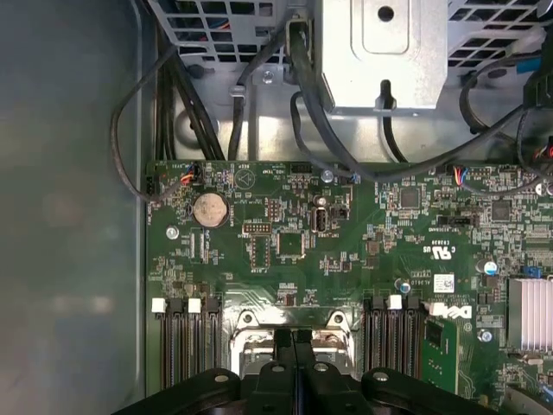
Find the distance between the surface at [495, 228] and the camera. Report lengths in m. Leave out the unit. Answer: 0.213
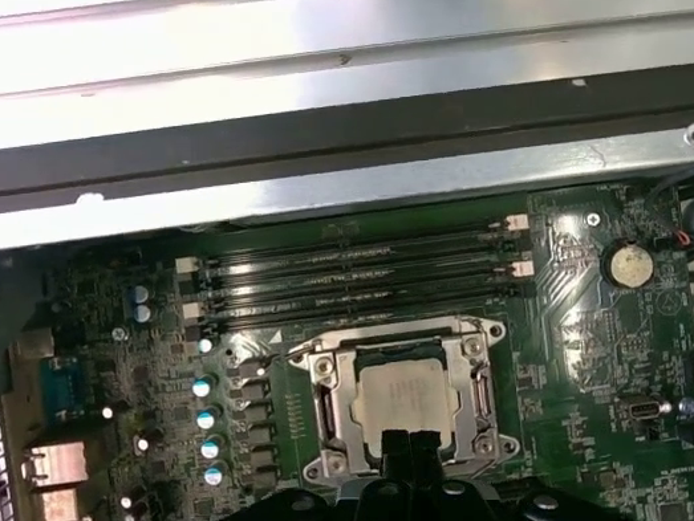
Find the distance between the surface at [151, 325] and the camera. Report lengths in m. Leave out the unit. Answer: 0.253
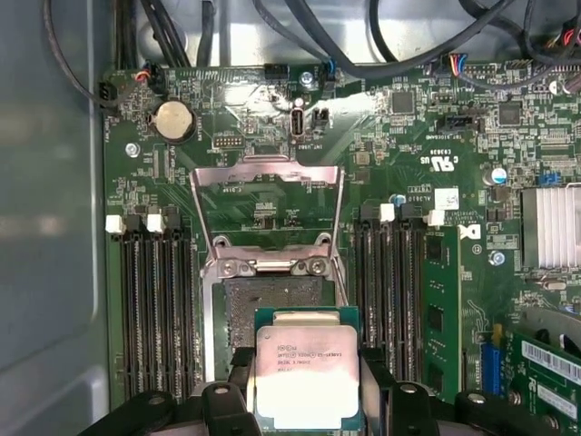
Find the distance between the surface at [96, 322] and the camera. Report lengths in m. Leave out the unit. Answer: 0.185
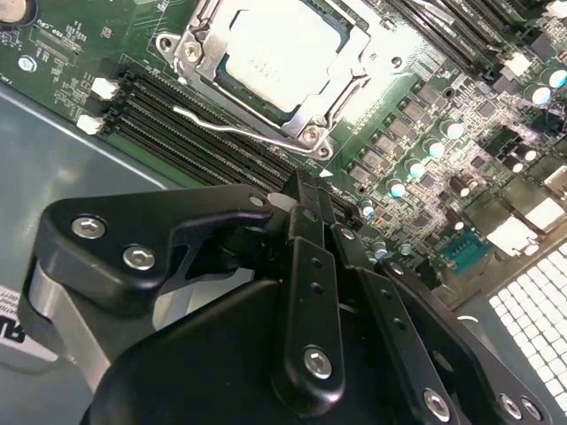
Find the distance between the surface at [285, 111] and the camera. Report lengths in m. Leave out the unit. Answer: 0.172
